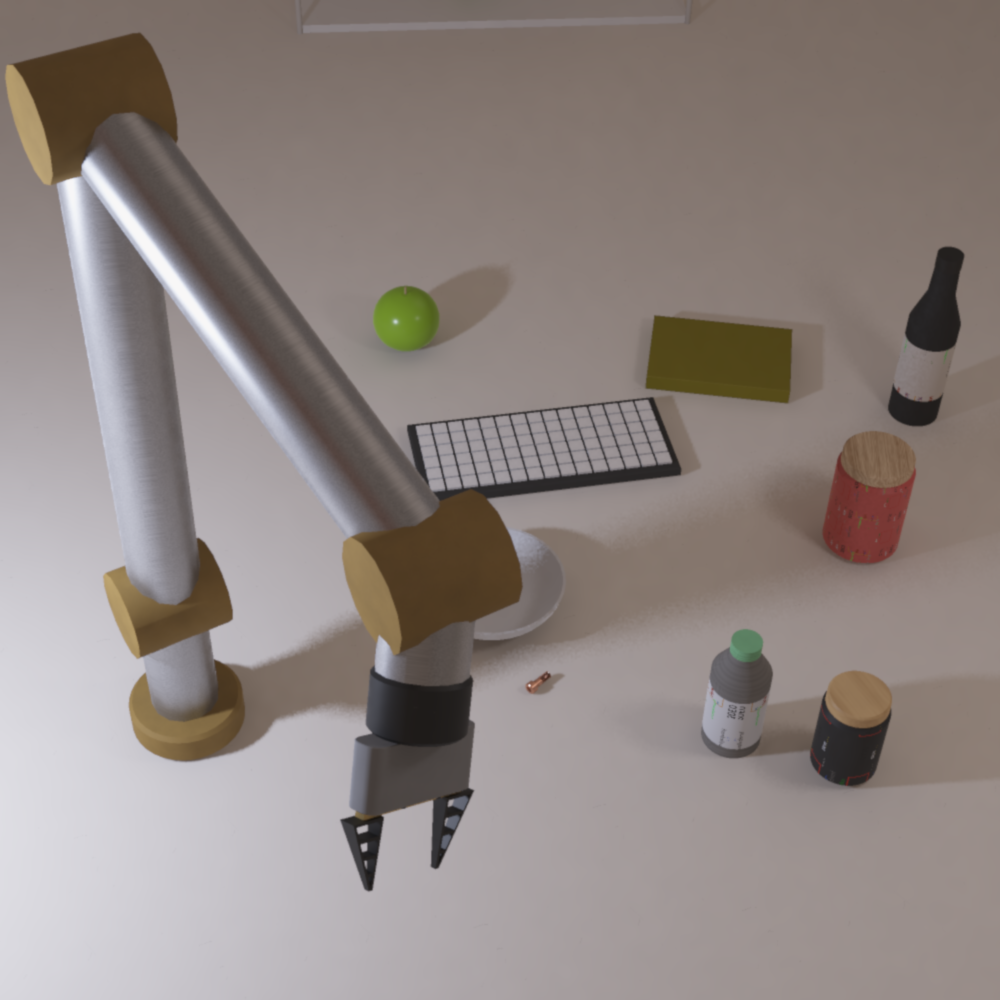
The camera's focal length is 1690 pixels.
Find the depth of the jar @ 851,728. (Unit: cm) Leave out the unit.
=> 159
depth from camera for the box @ 720,359
(Unit: cm) Leave out the unit.
=> 209
Depth check: which is nearer the camera, the keyboard @ 544,449 or the point at 352,796?
=> point at 352,796
Which lies at the greater depth: the point at 581,996 or the bolt @ 537,682?
=> bolt @ 537,682
How long would a straight line from the box @ 720,359 to the keyboard @ 544,449 be (cm)? Leave out the unit.
=> 28
How far away does the point at 67,278 sit from the point where this was shot (cm)? Leave out the unit.
=> 222
Which is closer to the camera if you compare the point at 50,218 and the point at 966,694?
=> point at 966,694
